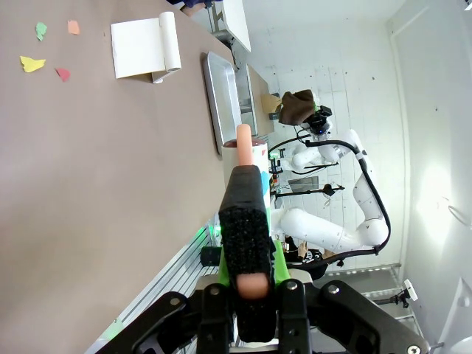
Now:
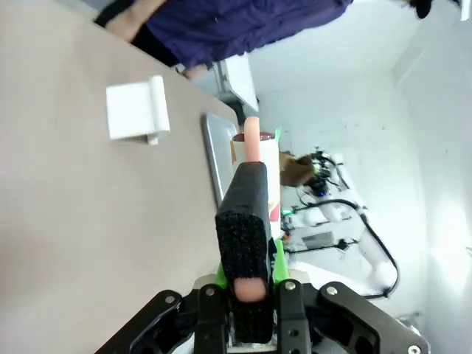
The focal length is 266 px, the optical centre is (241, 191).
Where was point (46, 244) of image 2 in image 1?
[55, 198]
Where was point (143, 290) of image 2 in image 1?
[152, 238]
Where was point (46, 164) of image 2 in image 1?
[50, 109]
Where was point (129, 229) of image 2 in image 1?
[137, 174]
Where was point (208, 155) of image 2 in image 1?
[208, 95]
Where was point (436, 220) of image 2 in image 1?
[422, 174]
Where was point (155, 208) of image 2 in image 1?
[161, 150]
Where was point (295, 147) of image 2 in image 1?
[284, 88]
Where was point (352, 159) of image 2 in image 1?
[340, 106]
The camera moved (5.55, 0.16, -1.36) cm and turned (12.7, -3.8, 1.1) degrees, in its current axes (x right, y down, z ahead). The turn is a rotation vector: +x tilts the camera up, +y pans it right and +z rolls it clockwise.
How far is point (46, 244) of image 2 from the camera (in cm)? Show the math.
In image 1: (55, 198)
Lens distortion: too large to triangulate
Depth: about 28.5 cm
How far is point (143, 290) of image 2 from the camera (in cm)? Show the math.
In image 1: (152, 238)
Lens distortion: too large to triangulate
Depth: about 45.7 cm
